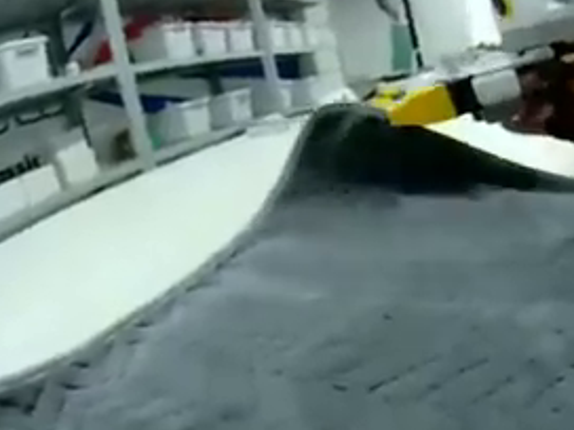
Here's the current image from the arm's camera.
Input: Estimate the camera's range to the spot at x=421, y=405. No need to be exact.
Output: 13 cm
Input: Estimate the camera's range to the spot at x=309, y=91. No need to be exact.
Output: 448 cm
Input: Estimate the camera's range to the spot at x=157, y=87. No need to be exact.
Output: 344 cm
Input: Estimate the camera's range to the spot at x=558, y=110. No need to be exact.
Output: 30 cm
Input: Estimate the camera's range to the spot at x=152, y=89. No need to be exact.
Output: 340 cm
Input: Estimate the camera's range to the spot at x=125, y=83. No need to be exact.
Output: 236 cm
